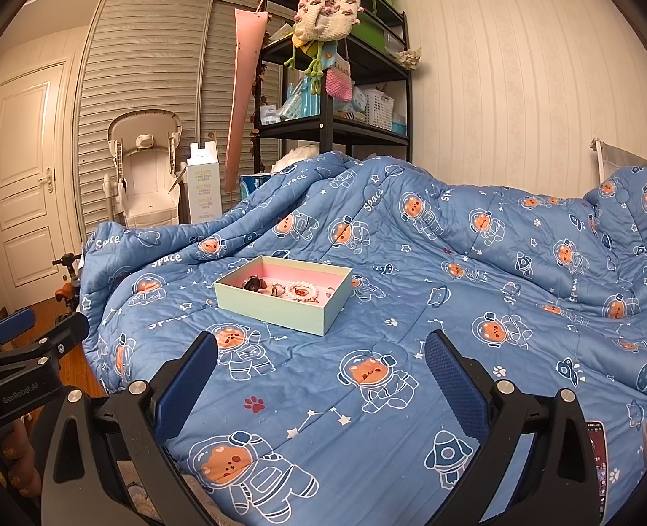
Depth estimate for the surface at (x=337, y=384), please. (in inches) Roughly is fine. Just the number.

11

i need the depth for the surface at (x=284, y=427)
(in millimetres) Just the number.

211

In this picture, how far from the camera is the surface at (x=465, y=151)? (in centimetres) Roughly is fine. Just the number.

120

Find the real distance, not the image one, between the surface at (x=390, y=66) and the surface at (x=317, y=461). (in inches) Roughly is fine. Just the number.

63

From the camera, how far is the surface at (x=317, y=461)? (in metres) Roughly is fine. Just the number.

0.18

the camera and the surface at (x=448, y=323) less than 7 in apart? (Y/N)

N.

